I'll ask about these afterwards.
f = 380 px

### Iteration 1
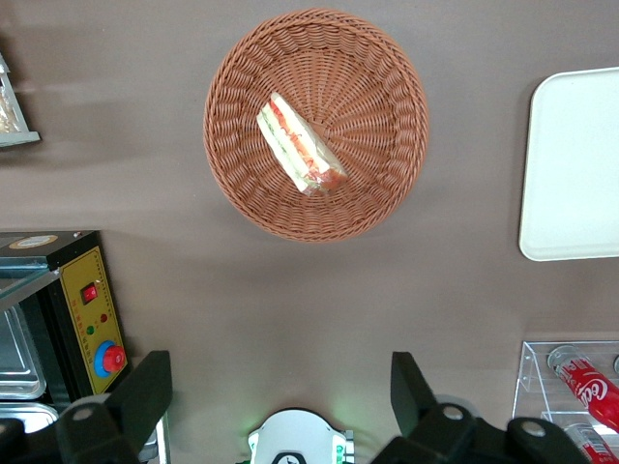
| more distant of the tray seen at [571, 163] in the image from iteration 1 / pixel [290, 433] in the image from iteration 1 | pixel [290, 433] in the image from iteration 1 |

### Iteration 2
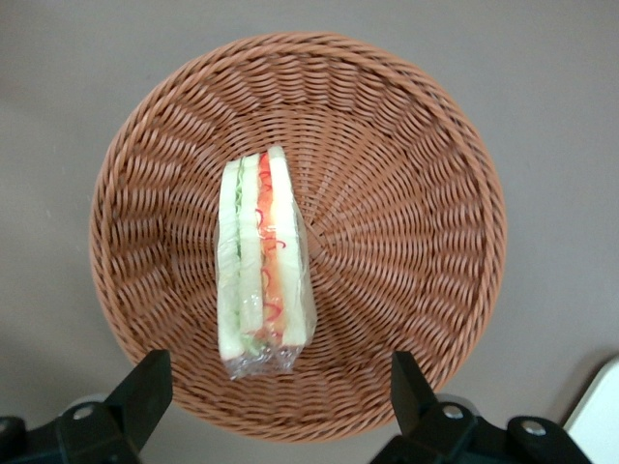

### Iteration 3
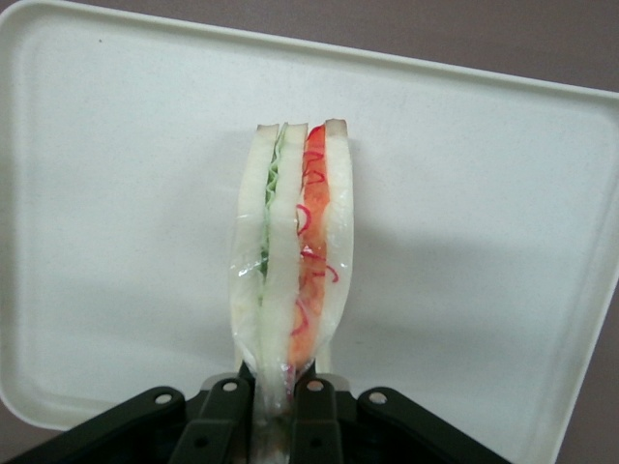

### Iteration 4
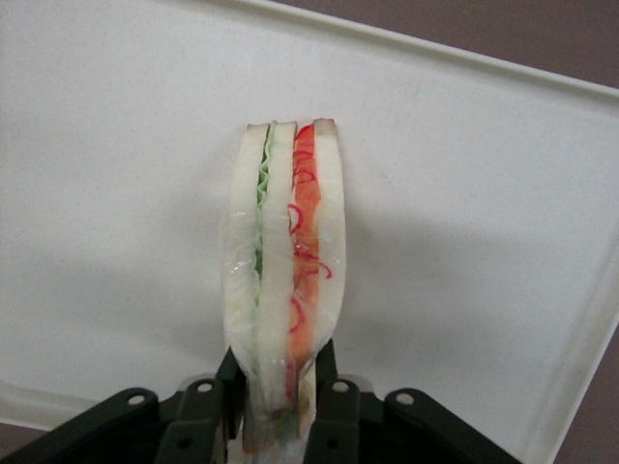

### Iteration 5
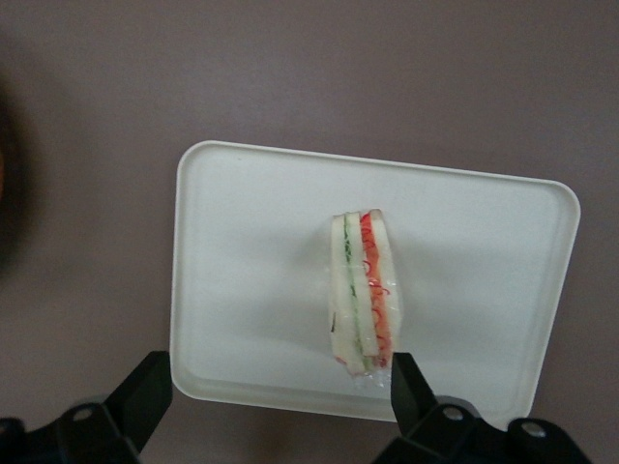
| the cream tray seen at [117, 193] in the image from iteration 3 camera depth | 23.2 cm |
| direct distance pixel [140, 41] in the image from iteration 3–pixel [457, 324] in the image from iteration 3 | 26.0 cm |
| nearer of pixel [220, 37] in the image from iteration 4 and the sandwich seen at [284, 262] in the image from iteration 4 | the sandwich seen at [284, 262] in the image from iteration 4 |
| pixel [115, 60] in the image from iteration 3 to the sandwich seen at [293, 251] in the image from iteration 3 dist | 17.2 cm |
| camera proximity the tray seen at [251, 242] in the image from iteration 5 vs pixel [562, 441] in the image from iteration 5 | pixel [562, 441] in the image from iteration 5 |
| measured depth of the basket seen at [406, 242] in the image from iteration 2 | 30.5 cm |
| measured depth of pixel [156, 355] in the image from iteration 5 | 14.1 cm |
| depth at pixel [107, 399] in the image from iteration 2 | 11.3 cm |
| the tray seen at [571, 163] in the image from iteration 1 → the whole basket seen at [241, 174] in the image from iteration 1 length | 46.9 cm |
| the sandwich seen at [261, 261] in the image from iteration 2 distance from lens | 21.9 cm |
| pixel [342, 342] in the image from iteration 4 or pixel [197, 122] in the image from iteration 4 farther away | pixel [342, 342] in the image from iteration 4 |
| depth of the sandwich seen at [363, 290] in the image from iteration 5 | 32.5 cm |
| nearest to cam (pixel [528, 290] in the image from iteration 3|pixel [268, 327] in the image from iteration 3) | pixel [268, 327] in the image from iteration 3 |
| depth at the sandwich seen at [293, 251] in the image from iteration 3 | 13.6 cm |
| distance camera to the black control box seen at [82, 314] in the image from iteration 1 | 57.2 cm |
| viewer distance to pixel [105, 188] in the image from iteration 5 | 36.5 cm |
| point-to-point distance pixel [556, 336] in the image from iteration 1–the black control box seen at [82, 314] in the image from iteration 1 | 76.0 cm |
